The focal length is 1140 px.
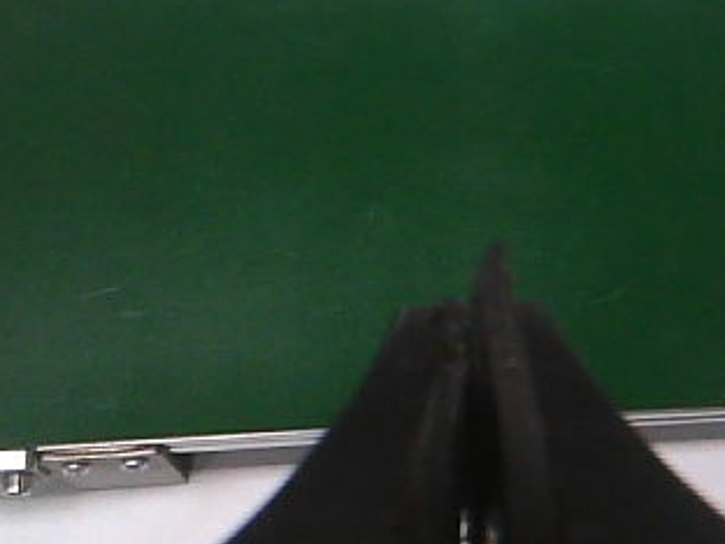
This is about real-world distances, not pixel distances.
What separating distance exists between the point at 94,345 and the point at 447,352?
244 millimetres

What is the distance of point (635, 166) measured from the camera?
0.357 m

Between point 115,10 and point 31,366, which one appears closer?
point 31,366

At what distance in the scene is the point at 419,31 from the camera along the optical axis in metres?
0.368

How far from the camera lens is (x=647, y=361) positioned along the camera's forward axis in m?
0.339

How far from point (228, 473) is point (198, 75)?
0.429ft

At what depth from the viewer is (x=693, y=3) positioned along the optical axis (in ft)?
1.224

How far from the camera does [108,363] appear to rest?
337mm

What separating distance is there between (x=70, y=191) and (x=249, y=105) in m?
0.059

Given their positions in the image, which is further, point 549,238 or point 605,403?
point 549,238

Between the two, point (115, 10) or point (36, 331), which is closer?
point (36, 331)

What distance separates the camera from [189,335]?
34.0 cm

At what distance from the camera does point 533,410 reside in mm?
94

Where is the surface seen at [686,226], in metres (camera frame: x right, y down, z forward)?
(0.101, -0.014, 0.351)

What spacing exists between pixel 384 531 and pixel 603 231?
28.4 centimetres

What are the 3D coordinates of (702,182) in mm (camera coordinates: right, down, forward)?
(108, -28, 355)

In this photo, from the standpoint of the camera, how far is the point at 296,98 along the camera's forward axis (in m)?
0.361
